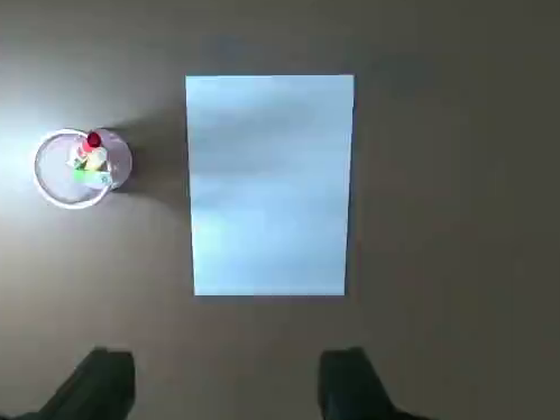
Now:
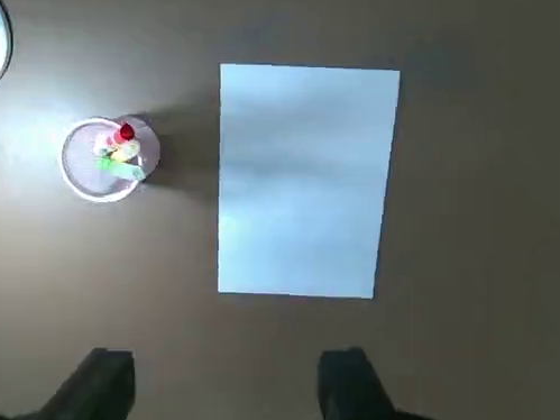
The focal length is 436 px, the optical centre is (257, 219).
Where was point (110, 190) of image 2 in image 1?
[83, 197]
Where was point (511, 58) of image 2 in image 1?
[456, 60]
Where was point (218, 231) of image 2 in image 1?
[191, 237]
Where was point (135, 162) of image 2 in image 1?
[104, 168]
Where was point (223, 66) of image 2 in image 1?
[189, 79]
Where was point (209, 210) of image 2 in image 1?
[181, 217]
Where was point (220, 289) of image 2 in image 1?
[196, 292]
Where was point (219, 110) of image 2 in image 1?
[186, 120]
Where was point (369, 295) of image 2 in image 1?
[342, 293]
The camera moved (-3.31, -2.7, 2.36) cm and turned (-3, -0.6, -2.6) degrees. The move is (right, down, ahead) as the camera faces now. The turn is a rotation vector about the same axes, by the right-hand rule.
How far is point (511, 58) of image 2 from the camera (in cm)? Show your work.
In image 1: (456, 60)
Lens distortion: small
Without the rotation = (456, 60) rotated by (3, 0.6, 2.6) degrees = (473, 42)
Shift in x = 473 - 511 = -38 px
Pixels from centre = 473 - 257 = 216 px
Depth = (focal length · move right - pixels from centre · move ahead) / shift = (436 · (-3.31) - 216 · 2.36) / (-38) = (-1443.16 - 509.76) / (-38) = -1952.92 / (-38) = 51.4 cm
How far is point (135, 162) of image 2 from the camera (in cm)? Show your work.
In image 1: (104, 168)
Lens distortion: small
Without the rotation = (104, 168) rotated by (3, 0.6, 2.6) degrees = (111, 138)
Shift in x = 111 - 135 = -24 px
Pixels from centre = 111 - 257 = -146 px
Depth = (focal length · move right - pixels from centre · move ahead) / shift = (436 · (-3.31) - (-146) · 2.36) / (-24) = (-1443.16 - (-344.56)) / (-24) = -1098.6 / (-24) = 45.8 cm
